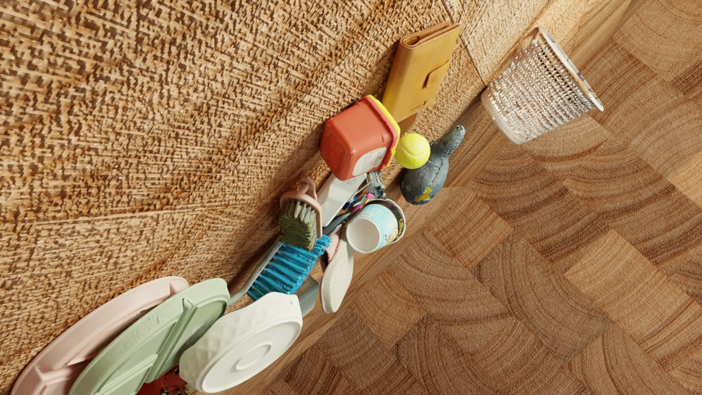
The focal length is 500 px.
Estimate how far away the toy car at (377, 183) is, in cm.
97.8
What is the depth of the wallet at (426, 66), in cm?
65.9
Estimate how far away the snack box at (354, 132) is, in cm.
63.7
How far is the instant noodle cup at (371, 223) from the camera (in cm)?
107.1
